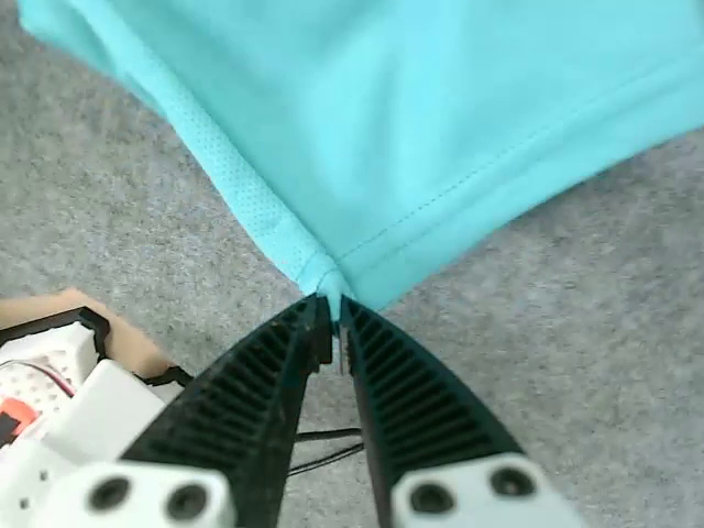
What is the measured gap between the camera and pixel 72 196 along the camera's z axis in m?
0.209

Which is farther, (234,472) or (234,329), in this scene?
(234,329)

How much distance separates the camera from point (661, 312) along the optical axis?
205mm

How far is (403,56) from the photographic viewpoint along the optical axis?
0.533 feet

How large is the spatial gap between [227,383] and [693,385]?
0.721 ft

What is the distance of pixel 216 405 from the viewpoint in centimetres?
9.5

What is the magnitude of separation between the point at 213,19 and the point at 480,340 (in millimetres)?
166

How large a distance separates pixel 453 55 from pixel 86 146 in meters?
0.142

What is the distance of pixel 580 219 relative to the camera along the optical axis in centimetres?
18.7

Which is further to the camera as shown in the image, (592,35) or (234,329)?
(234,329)

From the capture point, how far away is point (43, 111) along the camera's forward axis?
0.627 feet

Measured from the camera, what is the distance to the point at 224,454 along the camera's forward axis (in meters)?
0.084

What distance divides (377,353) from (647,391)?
18.0 centimetres

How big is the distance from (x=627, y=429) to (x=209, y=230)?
0.217 m

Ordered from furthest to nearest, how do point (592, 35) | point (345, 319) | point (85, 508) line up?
point (592, 35), point (345, 319), point (85, 508)

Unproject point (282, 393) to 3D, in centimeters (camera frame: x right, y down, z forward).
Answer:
(-1.3, 2.7, 10.0)

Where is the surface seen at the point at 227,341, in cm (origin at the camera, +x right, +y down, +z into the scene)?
(-5.7, 4.0, 24.0)

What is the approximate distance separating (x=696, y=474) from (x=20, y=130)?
351 mm

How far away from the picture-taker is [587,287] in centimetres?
20.3

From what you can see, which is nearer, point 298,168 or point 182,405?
point 182,405

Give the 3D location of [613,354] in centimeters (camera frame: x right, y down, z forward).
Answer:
(11.7, 4.3, 21.9)

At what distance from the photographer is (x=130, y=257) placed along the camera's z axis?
22.2cm

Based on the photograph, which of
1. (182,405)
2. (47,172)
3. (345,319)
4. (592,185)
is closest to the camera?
(182,405)
